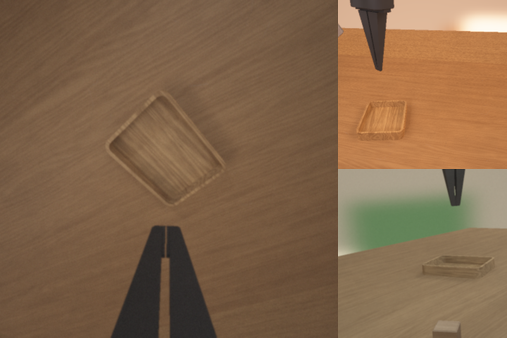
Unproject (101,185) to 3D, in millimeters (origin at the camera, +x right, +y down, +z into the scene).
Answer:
(-105, 26, 268)

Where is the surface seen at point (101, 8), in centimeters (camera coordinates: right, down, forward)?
(-6.7, -16.1, 17.4)

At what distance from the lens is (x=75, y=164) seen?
25.2cm

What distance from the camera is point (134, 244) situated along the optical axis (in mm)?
328

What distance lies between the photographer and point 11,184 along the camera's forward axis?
265 mm

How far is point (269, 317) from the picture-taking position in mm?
2055

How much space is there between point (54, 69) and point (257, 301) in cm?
59.6

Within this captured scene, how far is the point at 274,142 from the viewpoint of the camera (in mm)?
240

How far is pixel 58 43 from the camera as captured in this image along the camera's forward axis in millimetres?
186

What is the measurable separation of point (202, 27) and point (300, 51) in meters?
0.111

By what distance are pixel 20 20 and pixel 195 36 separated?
181 millimetres

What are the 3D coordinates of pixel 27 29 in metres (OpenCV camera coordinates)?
(-0.148, -0.145, 0.180)

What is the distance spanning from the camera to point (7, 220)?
298 mm

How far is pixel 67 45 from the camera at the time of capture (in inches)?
7.37

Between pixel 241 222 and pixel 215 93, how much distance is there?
0.722 feet

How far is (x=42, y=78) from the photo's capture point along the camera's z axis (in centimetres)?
20.1

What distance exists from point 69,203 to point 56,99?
16.1 centimetres
